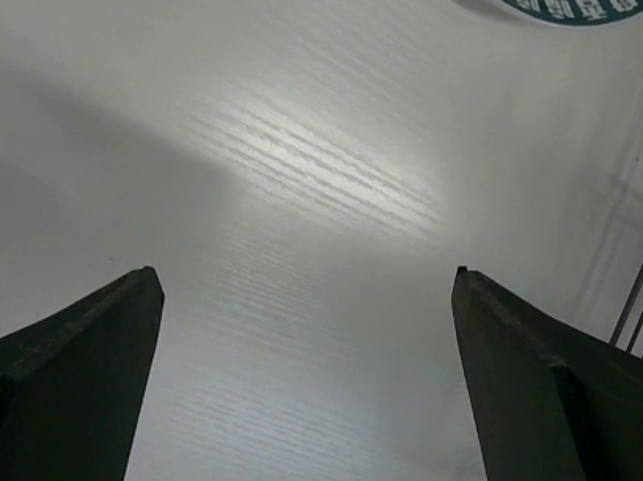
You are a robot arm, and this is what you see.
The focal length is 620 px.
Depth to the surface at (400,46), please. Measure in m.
The surface at (400,46) sits 0.263 m from the camera.
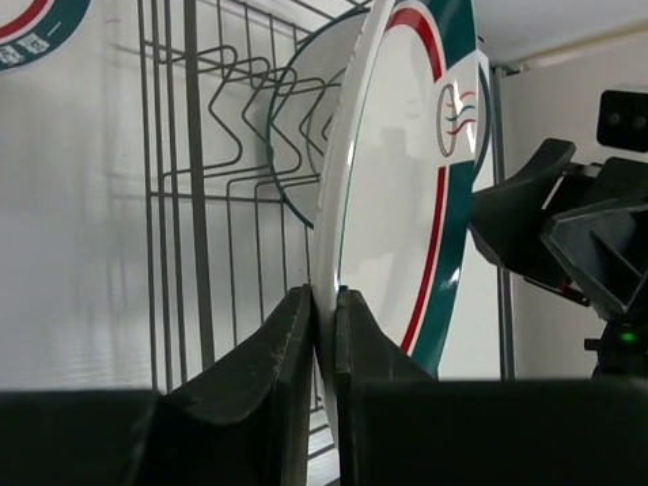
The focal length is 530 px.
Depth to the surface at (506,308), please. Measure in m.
The surface at (506,308) sits 0.899 m from the camera.
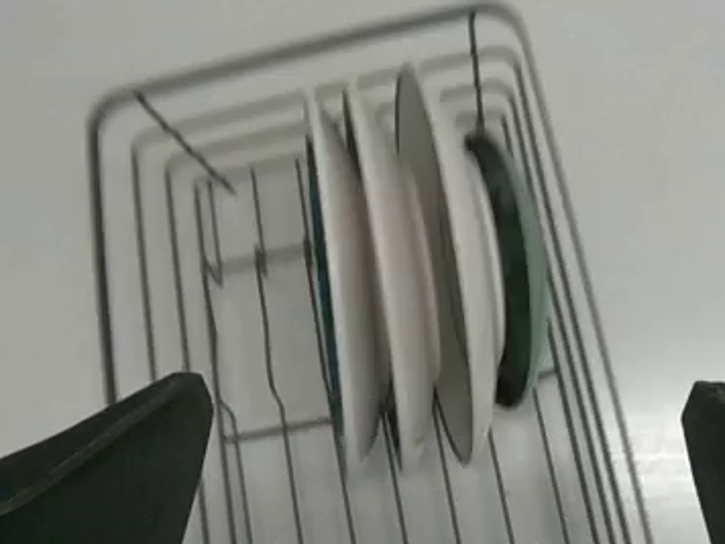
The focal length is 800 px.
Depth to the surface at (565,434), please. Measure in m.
The surface at (565,434) sits 0.465 m from the camera.
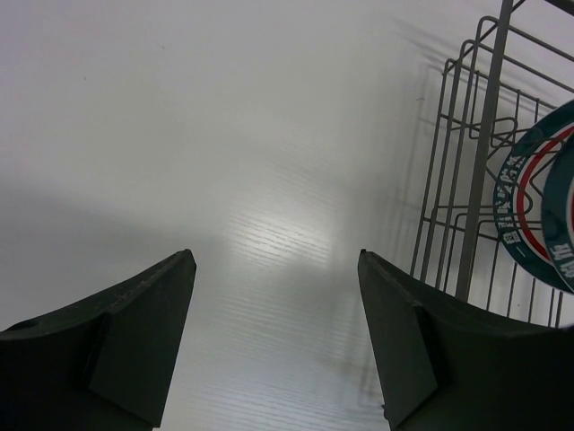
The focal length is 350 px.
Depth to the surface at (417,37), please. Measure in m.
The surface at (417,37) sits 0.377 m from the camera.
